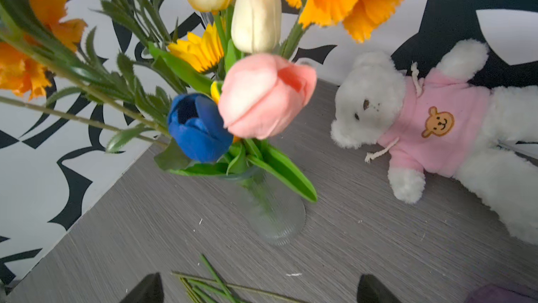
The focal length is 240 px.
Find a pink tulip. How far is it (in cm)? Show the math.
Position in the image: (266, 97)
Opposite edges: (223, 84), (300, 110)
Size in the image = √((300 - 223)² + (110 - 84)²) = 81 px
Physical size ≈ 3.4 cm
Distance from the camera = focal length · physical size / size in the image = 240 · 3.4 / 81 = 10.1 cm
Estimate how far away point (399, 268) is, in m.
0.32
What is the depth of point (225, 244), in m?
0.40
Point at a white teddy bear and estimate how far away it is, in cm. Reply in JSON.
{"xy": [440, 127], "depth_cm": 31.3}
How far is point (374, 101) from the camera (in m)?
0.34
